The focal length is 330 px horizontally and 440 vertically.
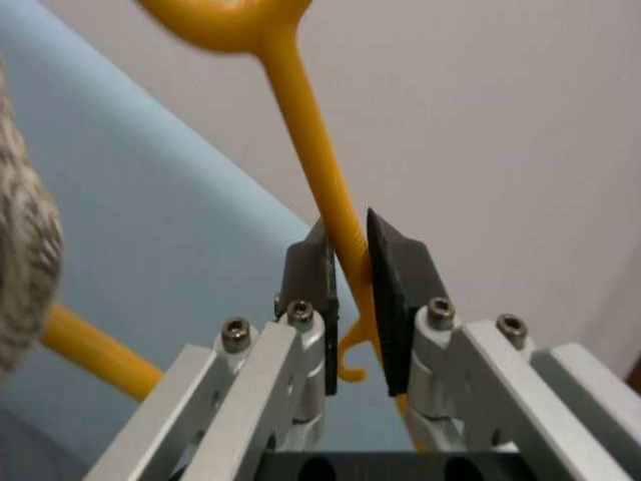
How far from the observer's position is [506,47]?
0.558 meters

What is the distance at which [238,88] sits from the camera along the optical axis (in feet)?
1.907

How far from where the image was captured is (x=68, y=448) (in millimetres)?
428

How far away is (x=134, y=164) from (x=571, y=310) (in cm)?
78.4

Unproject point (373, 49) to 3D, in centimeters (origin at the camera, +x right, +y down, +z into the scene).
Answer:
(9.6, -25.0, 56.1)

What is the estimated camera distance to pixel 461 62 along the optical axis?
1.841 feet

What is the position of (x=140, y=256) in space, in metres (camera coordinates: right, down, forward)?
(-0.255, 0.015, 0.464)

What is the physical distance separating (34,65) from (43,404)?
34.9 cm

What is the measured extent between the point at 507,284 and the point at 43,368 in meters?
0.757

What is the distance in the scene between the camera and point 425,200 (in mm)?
599

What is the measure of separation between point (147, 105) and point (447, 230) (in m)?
0.524

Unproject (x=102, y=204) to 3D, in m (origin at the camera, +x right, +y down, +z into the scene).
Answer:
(-0.308, -0.040, 0.461)

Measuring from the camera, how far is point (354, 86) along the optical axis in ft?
1.878

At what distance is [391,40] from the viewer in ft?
1.829

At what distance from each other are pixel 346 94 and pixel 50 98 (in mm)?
447

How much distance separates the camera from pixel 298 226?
509 mm

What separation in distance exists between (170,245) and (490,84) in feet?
1.851

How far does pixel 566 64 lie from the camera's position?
561mm
